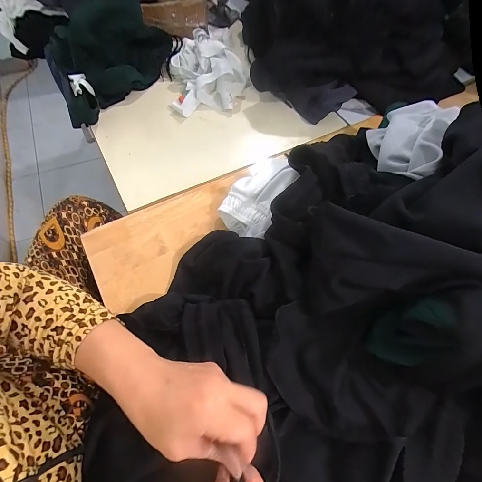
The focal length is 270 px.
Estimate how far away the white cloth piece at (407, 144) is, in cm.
40.0
